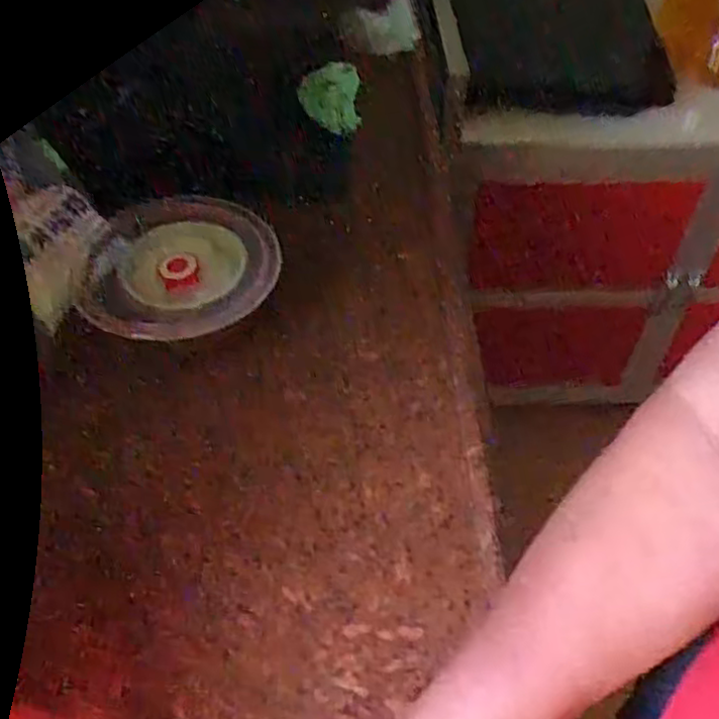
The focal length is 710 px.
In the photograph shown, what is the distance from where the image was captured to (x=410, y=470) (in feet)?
1.602

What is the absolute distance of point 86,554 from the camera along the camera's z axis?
437 mm

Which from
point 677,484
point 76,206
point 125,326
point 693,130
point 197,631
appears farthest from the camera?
point 693,130

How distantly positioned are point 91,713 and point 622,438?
1.024 ft

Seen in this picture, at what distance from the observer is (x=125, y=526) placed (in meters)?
0.456

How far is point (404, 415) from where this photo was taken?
0.515m

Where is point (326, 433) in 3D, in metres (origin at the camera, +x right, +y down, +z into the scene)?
(-0.024, 0.053, 0.512)

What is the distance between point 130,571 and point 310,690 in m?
0.131

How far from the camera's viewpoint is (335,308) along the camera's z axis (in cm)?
55.0

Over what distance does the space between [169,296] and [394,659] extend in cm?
27.4

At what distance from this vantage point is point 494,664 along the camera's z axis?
0.988 ft

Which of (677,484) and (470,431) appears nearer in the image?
(677,484)

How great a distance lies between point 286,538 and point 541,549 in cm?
19.8

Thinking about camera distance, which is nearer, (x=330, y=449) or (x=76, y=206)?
(x=330, y=449)

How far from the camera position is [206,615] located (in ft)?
1.404

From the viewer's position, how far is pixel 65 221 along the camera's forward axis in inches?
21.58

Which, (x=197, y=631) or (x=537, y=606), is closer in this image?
(x=537, y=606)

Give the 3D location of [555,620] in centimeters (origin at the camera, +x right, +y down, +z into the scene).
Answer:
(8.1, 10.7, 29.4)

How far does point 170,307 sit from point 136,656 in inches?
8.60

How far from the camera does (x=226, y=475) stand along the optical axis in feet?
1.607

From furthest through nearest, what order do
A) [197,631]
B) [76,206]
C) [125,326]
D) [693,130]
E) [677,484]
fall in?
[693,130] > [76,206] > [125,326] > [197,631] > [677,484]

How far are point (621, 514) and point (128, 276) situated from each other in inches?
14.50

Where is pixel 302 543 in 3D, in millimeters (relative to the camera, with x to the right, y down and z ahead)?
(-37, 118, 457)
